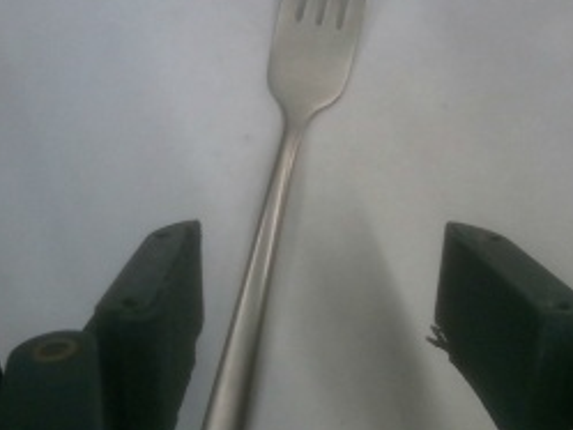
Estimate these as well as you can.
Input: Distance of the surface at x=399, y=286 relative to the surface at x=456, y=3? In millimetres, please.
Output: I get 83 mm.
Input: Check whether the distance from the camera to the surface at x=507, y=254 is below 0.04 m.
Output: no
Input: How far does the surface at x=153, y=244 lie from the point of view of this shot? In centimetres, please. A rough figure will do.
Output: Close to 9 cm.
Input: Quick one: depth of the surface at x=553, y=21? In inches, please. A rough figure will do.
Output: 6 in from the camera.
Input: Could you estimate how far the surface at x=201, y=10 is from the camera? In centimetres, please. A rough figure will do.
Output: Its depth is about 15 cm.
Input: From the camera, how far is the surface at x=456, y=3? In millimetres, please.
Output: It's 146 mm away.
